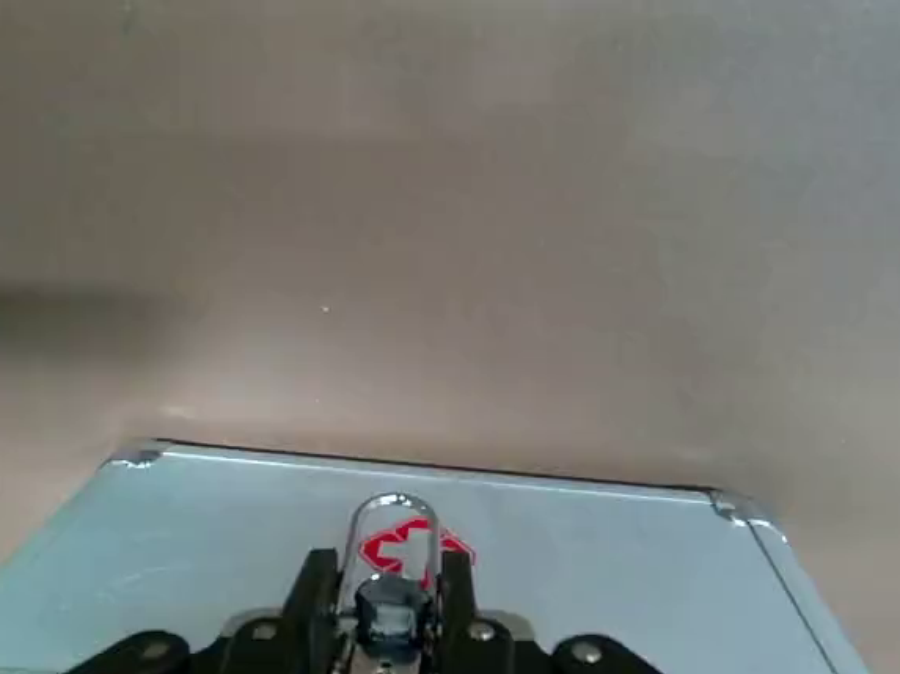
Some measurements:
my fingertips and the small metal clasp at pixel column 388, row 525, less than 6 centimeters apart? True or false?
=> True
